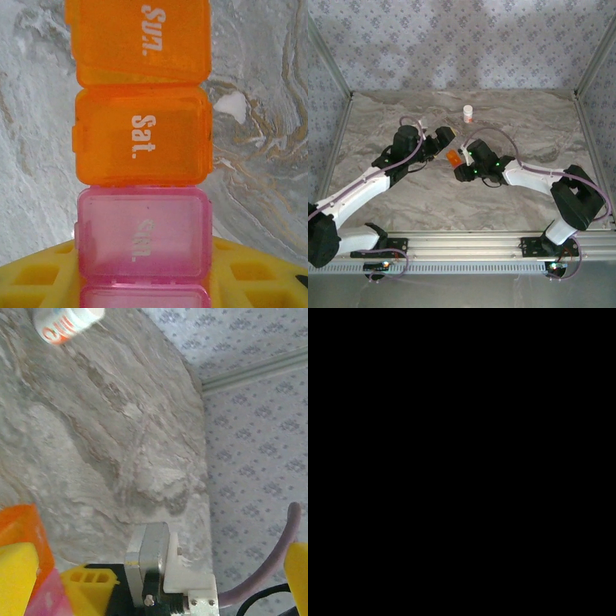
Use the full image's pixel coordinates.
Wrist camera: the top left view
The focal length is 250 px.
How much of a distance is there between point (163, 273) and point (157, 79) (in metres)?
0.055

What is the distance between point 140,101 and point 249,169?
10.5 centimetres

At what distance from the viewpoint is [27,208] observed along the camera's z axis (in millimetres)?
195

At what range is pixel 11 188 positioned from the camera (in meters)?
0.203

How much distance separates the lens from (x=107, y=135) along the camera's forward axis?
72 millimetres

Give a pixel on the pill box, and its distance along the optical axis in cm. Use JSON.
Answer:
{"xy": [142, 137], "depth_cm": 7.1}

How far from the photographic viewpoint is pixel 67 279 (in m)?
0.062

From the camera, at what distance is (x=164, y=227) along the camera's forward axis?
71 mm

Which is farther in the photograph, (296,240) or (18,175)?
(18,175)

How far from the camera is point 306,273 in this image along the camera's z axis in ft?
0.216

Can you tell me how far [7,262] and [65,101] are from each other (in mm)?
138

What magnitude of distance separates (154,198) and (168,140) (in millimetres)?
17

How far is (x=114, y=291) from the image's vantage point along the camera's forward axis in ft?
0.232

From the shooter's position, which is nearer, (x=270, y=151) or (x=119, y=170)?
(x=119, y=170)

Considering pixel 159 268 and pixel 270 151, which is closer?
pixel 159 268

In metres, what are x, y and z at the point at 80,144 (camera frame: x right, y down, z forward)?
(-0.021, -0.003, 0.072)

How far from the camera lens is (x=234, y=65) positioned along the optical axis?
0.167 metres

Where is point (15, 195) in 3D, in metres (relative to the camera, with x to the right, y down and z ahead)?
(-0.115, 0.034, 0.201)
